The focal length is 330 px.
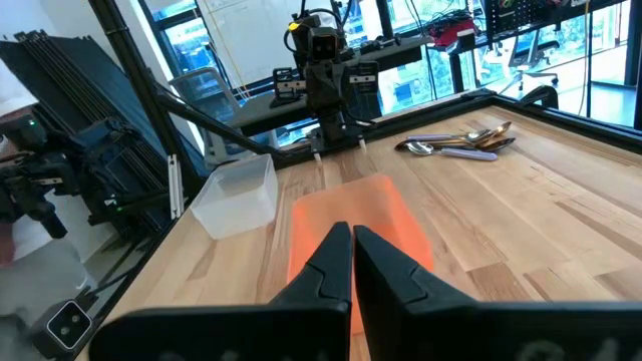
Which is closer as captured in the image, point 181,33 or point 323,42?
point 323,42

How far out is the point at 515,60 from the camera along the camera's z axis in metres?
3.138

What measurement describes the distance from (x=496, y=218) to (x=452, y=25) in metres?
2.455

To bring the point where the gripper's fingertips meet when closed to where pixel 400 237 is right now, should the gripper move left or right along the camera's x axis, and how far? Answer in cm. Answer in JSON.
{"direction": "right", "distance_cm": 7.8}

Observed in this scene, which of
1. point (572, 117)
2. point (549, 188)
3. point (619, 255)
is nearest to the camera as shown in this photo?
point (619, 255)

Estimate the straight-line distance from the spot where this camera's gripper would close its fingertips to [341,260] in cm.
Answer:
3.4

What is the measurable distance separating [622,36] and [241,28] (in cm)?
366.1

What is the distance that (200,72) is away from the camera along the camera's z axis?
2.047m

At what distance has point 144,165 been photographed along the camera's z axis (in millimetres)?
2709

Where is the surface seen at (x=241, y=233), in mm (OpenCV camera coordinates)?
(-142, 88, 535)

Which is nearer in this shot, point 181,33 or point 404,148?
point 404,148

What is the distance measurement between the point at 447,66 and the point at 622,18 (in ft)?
6.374

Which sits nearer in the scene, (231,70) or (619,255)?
(619,255)

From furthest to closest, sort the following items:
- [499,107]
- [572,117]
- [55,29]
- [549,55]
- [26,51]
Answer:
[549,55] → [55,29] → [26,51] → [499,107] → [572,117]

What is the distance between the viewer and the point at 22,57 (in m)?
2.335

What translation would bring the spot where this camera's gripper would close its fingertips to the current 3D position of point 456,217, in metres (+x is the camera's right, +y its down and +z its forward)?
(0.151, 0.028, 0.295)

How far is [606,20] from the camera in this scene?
121.38 inches

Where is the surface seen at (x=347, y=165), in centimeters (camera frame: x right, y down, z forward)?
(4.1, -2.9, 66.4)

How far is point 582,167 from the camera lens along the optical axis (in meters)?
0.418

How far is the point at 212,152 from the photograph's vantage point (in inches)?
94.30

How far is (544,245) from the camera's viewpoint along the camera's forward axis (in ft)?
1.060

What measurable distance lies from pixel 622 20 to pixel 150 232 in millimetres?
4753

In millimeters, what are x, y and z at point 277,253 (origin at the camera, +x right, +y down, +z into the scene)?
(-69, 102, 451)

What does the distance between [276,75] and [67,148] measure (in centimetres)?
52.5

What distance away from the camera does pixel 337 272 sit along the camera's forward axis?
70 mm

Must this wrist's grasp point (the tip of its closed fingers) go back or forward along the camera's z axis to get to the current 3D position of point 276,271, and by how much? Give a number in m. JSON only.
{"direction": "forward", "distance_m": 0.304}
